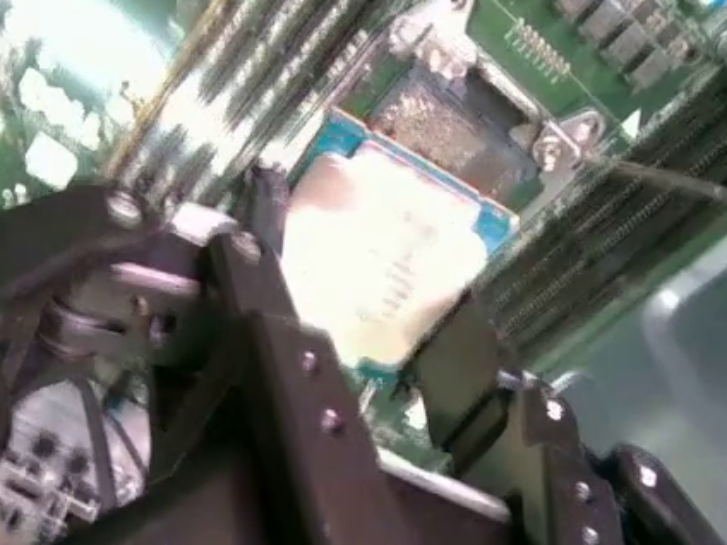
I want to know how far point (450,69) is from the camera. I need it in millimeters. Estimated at 201 millimeters.
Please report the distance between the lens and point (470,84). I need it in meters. Maybe 0.203 meters.
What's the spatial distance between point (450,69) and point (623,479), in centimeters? Approximately 12.8 centimeters.
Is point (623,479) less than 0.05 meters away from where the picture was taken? nope
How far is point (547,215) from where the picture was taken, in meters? Roughly 0.227 meters.
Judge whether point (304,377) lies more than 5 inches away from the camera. nope
